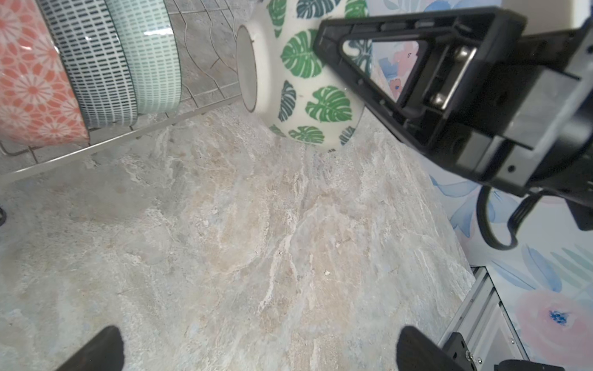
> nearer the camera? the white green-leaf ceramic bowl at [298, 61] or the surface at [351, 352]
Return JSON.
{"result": "white green-leaf ceramic bowl at [298, 61]"}
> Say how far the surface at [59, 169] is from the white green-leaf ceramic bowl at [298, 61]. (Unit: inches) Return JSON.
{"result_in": 8.5}
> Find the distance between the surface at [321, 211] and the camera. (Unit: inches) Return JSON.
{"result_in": 15.9}
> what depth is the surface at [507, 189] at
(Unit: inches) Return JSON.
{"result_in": 5.5}
